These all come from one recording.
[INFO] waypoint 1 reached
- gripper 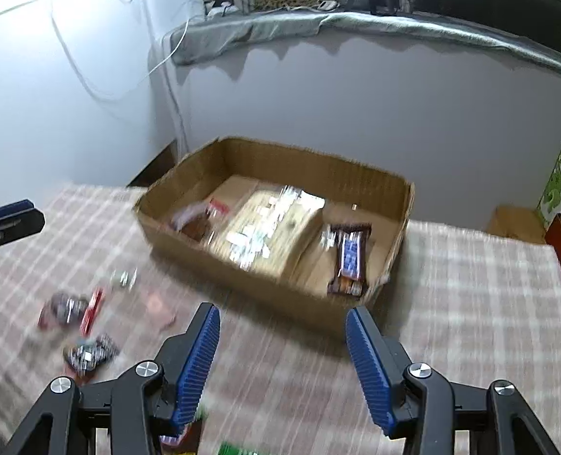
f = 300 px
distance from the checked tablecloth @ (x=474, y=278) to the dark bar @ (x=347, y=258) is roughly 5.6 inches
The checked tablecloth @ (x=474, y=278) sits 10.3 inches from the camera.
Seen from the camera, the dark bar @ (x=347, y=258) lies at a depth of 10.5 inches.
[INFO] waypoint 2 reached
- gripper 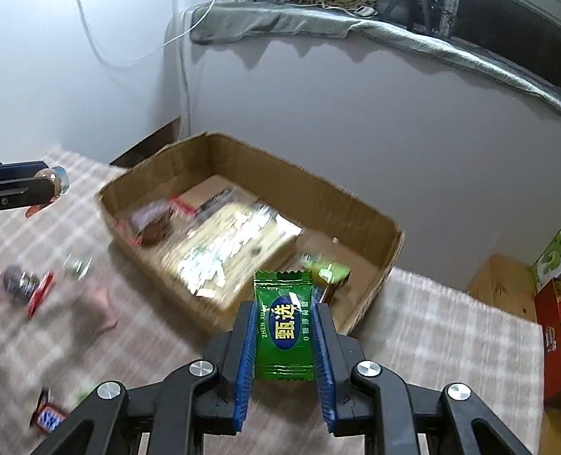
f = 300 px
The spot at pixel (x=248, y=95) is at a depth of 27.5 inches.
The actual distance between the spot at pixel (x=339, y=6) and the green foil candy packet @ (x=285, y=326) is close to 49.5 inches.
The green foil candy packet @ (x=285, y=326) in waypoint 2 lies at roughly 4.5 inches from the camera.
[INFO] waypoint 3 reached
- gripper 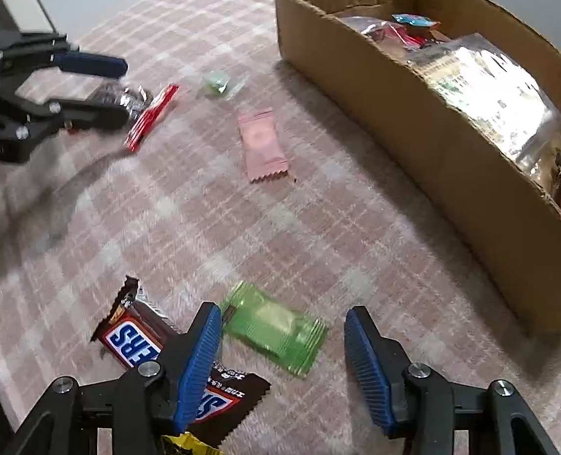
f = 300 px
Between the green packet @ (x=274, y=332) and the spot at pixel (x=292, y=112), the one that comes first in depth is the green packet @ (x=274, y=332).
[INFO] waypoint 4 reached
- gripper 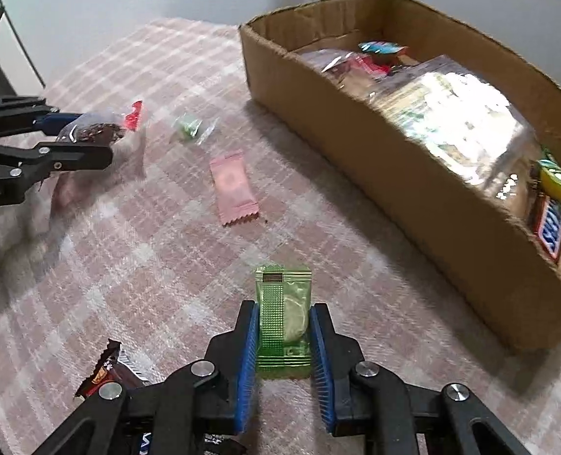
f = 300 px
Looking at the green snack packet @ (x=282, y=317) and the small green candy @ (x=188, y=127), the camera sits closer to the green snack packet.
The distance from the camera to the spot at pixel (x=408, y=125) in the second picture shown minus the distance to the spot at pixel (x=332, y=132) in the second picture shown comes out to -3.5 inches.
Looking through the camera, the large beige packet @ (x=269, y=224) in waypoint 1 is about 11.5 inches away.
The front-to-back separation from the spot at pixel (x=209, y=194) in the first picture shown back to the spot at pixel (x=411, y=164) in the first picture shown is 12.3 inches.
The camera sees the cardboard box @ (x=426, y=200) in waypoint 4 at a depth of 4.6 inches.
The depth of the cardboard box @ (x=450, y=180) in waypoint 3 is 4.7 inches.
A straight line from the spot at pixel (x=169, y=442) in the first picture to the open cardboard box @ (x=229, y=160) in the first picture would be 13.5 inches long.
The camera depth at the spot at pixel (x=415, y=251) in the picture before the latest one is 5.4 inches.
